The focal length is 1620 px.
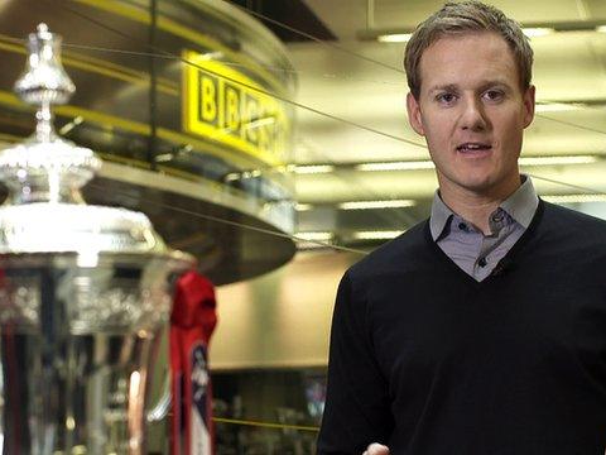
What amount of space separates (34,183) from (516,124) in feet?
1.81

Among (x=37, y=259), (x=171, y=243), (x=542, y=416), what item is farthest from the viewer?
(x=171, y=243)

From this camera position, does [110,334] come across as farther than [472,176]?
No

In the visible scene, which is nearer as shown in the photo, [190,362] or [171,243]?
[190,362]

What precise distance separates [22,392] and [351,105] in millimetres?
3339

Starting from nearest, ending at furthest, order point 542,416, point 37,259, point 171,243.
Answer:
point 37,259, point 542,416, point 171,243

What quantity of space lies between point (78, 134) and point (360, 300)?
2.34 meters

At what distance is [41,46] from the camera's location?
116 centimetres

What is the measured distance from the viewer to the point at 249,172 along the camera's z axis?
4.05 metres

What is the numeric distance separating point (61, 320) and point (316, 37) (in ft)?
10.8

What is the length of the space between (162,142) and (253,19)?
0.49 meters

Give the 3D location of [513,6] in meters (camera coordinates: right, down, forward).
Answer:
(0.56, -0.59, 4.34)

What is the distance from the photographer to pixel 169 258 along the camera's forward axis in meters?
1.08

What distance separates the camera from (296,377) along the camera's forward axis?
407 centimetres

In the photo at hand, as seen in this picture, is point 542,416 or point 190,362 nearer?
point 190,362

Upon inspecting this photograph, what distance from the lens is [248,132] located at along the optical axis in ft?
13.4

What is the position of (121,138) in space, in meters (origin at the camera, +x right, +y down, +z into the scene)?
(-0.44, -0.22, 3.92)

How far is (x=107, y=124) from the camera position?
393 cm

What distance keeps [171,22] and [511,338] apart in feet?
8.63

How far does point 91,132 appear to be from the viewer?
389cm

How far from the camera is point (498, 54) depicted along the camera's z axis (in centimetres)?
152

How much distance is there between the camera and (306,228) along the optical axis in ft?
13.7

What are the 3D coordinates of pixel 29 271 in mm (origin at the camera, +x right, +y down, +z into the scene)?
(-173, 28, 1022)
